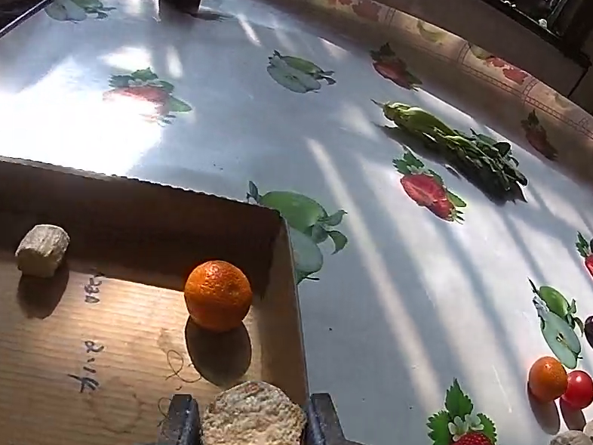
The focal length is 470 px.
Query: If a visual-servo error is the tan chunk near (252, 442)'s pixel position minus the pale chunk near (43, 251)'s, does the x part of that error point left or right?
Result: right
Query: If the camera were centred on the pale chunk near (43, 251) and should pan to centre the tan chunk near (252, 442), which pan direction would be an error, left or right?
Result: left
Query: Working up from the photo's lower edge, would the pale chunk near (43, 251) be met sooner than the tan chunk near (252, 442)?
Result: no
